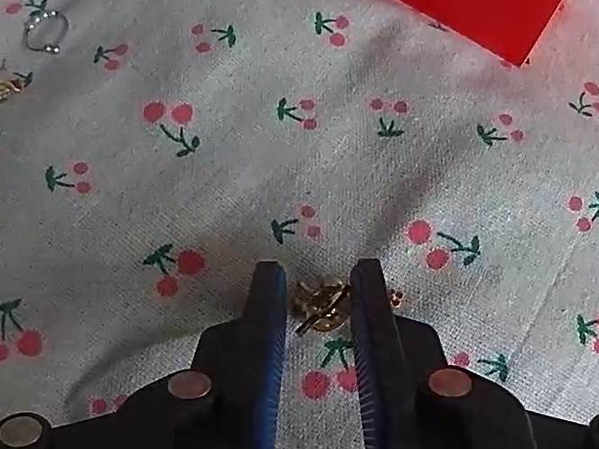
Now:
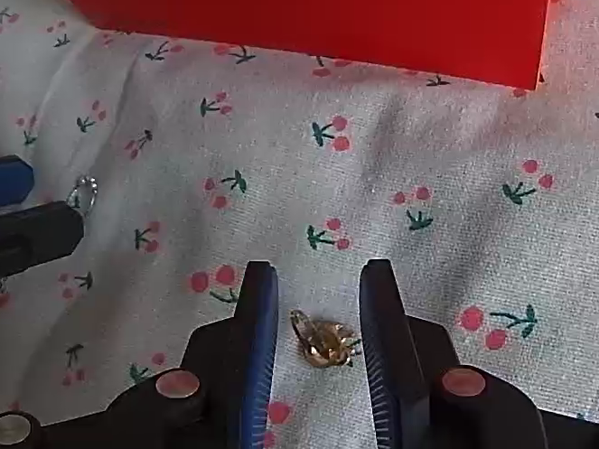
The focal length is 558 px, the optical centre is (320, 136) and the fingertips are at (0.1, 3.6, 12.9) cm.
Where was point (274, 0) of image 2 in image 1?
out of view
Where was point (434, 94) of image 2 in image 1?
[433, 33]
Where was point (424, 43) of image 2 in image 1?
out of view
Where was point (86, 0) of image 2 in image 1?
out of view
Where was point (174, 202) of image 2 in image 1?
[153, 33]
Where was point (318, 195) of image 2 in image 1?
[300, 75]
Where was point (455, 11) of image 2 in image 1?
out of view
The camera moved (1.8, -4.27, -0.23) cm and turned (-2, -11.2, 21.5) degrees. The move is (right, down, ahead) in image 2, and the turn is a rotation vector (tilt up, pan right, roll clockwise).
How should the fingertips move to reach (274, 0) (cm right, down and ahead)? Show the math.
Same point in image 1: out of view, so can't triangulate
Depth ~ 16.0 cm
Right of the camera = (x - centre x) * depth / focal length = (274 - 320) * 16.0 / 558 = -1.3 cm
Down from the camera = (y - centre y) * depth / focal length = (0 - 136) * 16.0 / 558 = -3.9 cm
From the fingertips = (right, down, depth) - fingertips = (-1.3, -3.9, 16.0) - (0.1, 3.6, 12.9) = (-1.4, -7.5, 3.1) cm
Is that point where the fingertips would close? no
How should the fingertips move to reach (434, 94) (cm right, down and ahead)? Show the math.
Same point in image 1: (433, 33)
Lens distortion: small
Corrected for the turn = (433, 33) rotated by (2, 11.2, -21.5) degrees = (498, -51)
Shift in y = -51 - 94 = -145 px
Pixels from centre = -51 - 136 = -187 px
Depth = (focal length * move down - pixels from centre * move ahead) / shift = (558 * (-4.27) - (-187) * (-0.23)) / (-145) = (-2382.66 - 43.01) / (-145) = -2425.67 / (-145) = 16.7 cm
Right of the camera = (x - centre x) * depth / focal length = (434 - 320) * 16.7 / 558 = 3.4 cm
Down from the camera = (y - centre y) * depth / focal length = (94 - 136) * 16.7 / 558 = -1.3 cm
From the fingertips = (right, down, depth) - fingertips = (3.4, -1.3, 16.7) - (0.1, 3.6, 12.9) = (3.3, -4.9, 3.8) cm
Is that point where the fingertips would close? no
